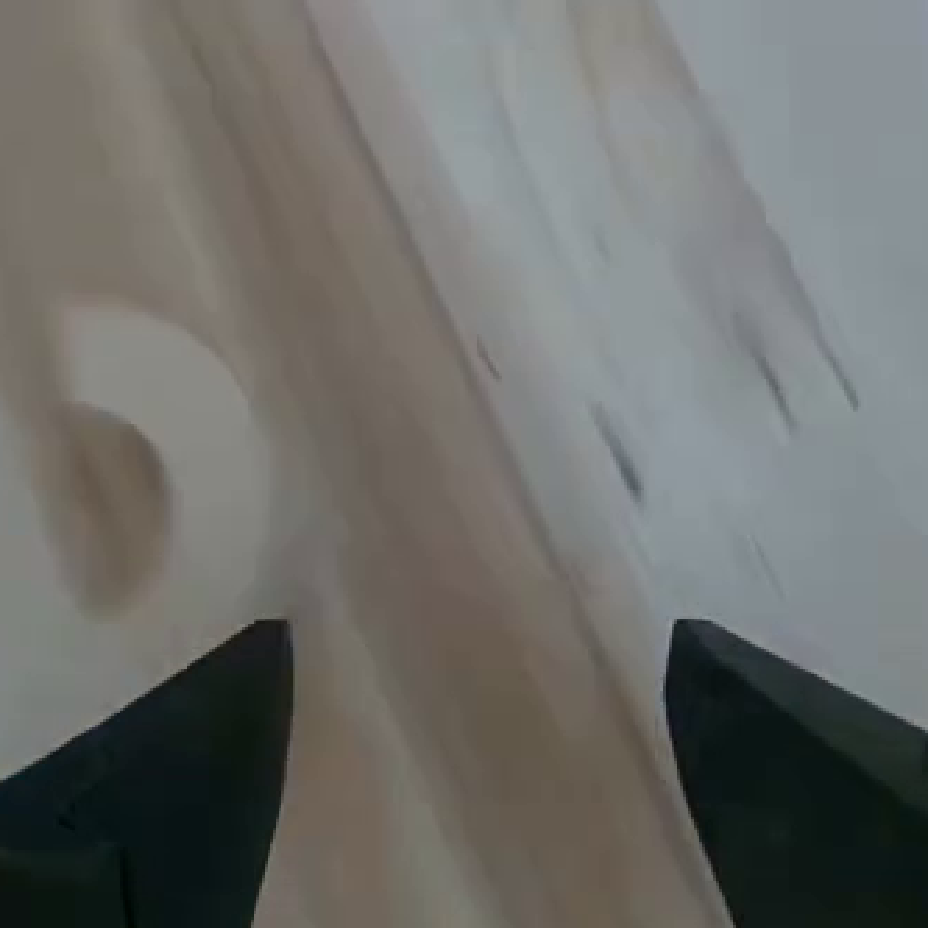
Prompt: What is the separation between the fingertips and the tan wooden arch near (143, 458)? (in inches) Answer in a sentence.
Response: The separation between the fingertips and the tan wooden arch near (143, 458) measures 3.3 in.

